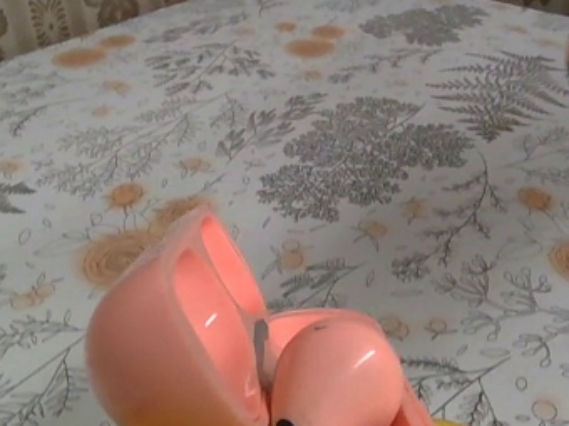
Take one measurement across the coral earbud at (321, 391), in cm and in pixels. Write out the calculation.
Physical span ≈ 1.5 cm
Opposite edges: (271, 391), (404, 391)
Apparent span = 404 - 271 = 133 px
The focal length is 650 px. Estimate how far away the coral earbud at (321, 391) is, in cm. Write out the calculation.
Depth = focal length · physical span / apparent span = 650 · 1.5 / 133 = 7.3 cm
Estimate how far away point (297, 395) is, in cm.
6.9
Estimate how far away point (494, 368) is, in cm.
25.5
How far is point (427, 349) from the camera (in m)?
0.263
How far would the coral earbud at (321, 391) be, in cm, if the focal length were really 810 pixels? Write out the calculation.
Depth = focal length · physical span / apparent span = 810 · 1.5 / 133 = 9.1 cm
